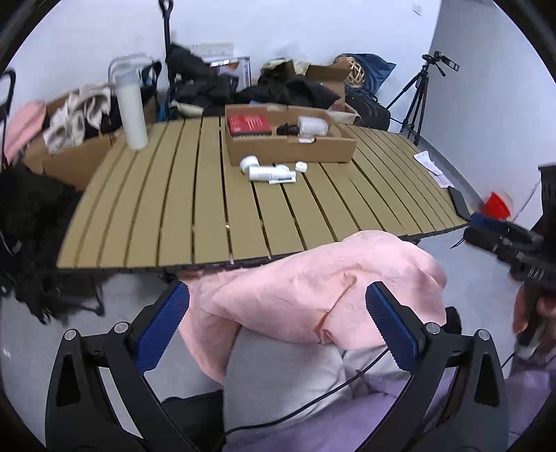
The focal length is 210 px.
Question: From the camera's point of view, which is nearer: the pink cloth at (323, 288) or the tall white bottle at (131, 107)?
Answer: pink cloth

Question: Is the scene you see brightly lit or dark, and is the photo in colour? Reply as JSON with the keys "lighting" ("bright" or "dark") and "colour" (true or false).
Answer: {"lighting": "bright", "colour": true}

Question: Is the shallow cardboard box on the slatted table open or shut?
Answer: The shallow cardboard box is open at the top.

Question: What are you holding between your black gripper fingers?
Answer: Nothing, the gripper is empty

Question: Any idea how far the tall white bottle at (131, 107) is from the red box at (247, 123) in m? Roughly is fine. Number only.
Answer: 0.31

